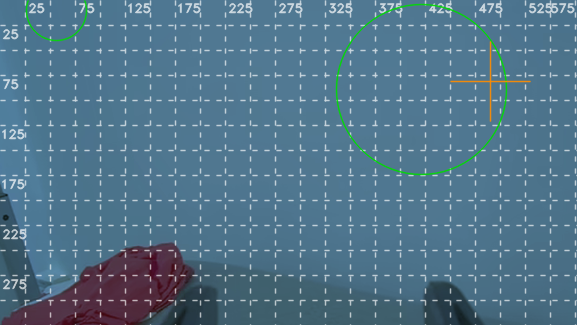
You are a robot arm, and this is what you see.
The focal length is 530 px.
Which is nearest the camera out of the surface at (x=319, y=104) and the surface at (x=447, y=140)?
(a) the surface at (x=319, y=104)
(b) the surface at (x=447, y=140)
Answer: b
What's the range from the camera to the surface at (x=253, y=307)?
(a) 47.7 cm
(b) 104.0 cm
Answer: a
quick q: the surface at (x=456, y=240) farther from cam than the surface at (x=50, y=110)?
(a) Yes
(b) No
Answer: b
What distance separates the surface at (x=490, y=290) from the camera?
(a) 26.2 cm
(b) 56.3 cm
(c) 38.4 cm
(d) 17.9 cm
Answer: b
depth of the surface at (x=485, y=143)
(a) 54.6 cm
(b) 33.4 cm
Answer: a
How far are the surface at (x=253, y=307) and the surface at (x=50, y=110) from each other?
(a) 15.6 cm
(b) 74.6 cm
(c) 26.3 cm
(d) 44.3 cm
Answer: b
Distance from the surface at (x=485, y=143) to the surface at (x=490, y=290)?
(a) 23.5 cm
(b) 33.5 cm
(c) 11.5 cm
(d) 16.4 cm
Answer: d
